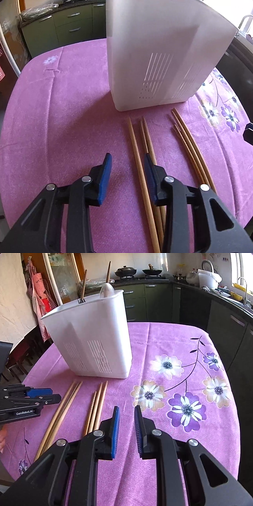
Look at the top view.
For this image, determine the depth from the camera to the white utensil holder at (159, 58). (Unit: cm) around 9.4 centimetres
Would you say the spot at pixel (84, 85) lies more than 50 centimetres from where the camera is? no
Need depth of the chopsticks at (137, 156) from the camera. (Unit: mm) around 142 millimetres
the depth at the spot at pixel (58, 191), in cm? around 6.6 centimetres
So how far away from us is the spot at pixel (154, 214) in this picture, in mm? around 113 millimetres
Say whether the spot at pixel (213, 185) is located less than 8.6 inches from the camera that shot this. yes
